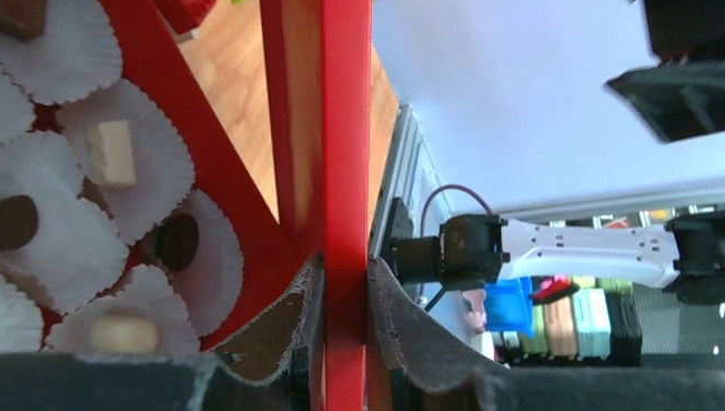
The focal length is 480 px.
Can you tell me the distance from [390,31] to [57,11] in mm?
570

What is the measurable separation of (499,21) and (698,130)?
1.621ft

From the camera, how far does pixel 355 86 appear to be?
0.11m

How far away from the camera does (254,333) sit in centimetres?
8.6

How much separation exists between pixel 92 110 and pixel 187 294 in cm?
12.2

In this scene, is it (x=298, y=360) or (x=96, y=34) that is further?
(x=96, y=34)

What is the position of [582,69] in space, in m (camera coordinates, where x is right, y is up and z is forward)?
(0.336, 0.208, 0.739)

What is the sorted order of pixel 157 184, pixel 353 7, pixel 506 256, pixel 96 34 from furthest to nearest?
pixel 506 256 > pixel 157 184 > pixel 96 34 > pixel 353 7

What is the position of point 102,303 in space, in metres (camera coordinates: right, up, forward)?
(-0.139, -0.053, 0.252)

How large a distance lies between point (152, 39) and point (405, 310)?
0.22 metres

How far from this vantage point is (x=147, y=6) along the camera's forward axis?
0.782 ft

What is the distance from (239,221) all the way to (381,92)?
0.44 meters

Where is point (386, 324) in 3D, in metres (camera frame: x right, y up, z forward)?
(0.005, -0.023, 0.092)

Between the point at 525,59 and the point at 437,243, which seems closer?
the point at 437,243

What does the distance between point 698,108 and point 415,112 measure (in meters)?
0.61

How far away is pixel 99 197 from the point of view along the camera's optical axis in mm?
252

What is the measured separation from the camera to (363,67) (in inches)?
4.35

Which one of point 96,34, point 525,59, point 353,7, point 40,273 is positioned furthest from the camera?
point 525,59

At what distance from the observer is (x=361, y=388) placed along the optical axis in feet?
0.47

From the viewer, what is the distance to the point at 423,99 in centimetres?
82.8

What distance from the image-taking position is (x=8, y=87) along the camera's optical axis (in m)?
0.21

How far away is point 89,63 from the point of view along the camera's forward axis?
0.819 ft

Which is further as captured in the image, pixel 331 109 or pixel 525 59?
pixel 525 59
